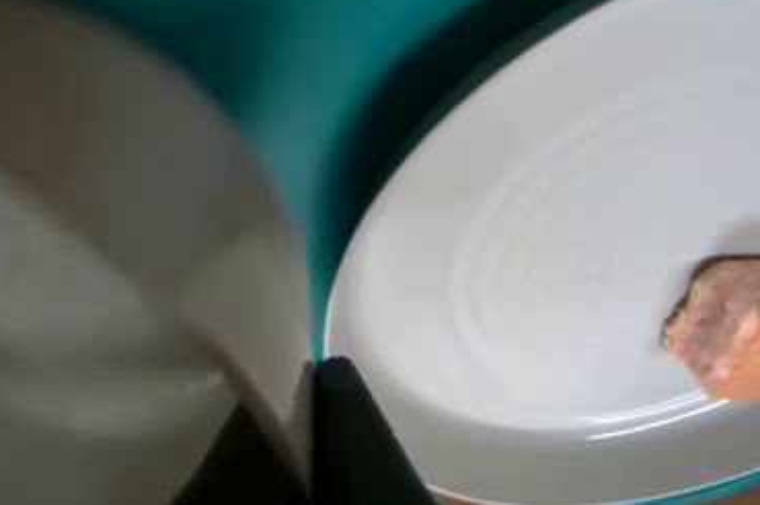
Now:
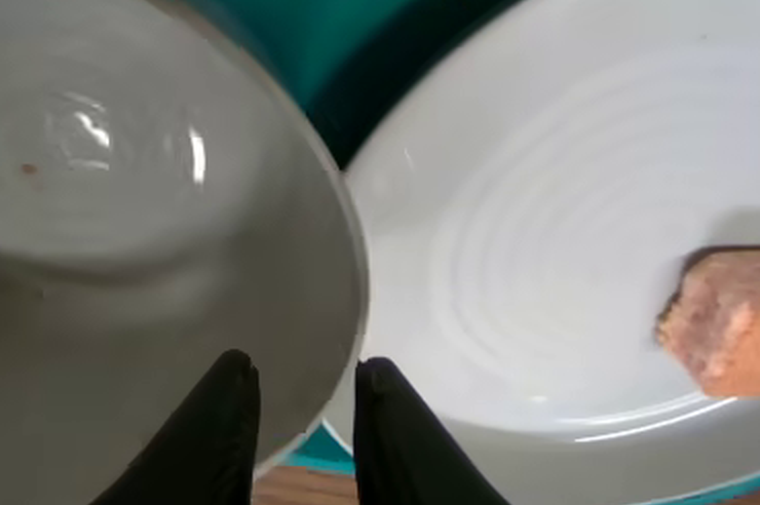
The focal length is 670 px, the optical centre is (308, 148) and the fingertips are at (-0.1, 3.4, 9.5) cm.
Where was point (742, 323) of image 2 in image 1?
[750, 329]
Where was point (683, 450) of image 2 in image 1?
[685, 448]
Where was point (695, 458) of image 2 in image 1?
[696, 456]
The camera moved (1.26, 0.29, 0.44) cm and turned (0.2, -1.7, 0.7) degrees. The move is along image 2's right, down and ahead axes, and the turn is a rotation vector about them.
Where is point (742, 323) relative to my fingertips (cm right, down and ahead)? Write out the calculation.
In image 1: (750, 329)
Lens distortion: small
Corrected for the turn = (750, 329) rotated by (-0.2, 1.7, -0.7) degrees = (782, 330)
Shift in x = 782 - 742 = 40 px
Pixels from centre = 782 - 308 = 474 px
Depth = (focal length * move right - pixels from centre * move ahead) / shift = (670 * 1.26 - 474 * 0.44) / 40 = (844.2 - 208.56) / 40 = 635.64 / 40 = 15.9 cm
Right of the camera = (x - centre x) * depth / focal length = (742 - 308) * 15.9 / 670 = 10.3 cm
Down from the camera = (y - centre y) * depth / focal length = (323 - 148) * 15.9 / 670 = 4.2 cm
Offset = (right, down, depth) - fingertips = (10.3, 4.2, 15.9) - (-0.1, 3.4, 9.5) = (10.4, 0.8, 6.4) cm
Would the fingertips close on that exact spot? no
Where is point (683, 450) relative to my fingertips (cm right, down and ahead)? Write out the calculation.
In image 1: (685, 448)
Lens distortion: small
Corrected for the turn = (685, 448) rotated by (-0.2, 1.7, -0.7) degrees = (716, 451)
Shift in x = 716 - 683 = 33 px
Pixels from centre = 716 - 308 = 408 px
Depth = (focal length * move right - pixels from centre * move ahead) / shift = (670 * 1.26 - 408 * 0.44) / 33 = (844.2 - 179.52) / 33 = 664.68 / 33 = 20.1 cm
Right of the camera: about 11.4 cm
Down from the camera: about 9.2 cm
Offset = (right, down, depth) - fingertips = (11.4, 9.2, 20.1) - (-0.1, 3.4, 9.5) = (11.5, 5.8, 10.6) cm
Would the fingertips close on that exact spot? no
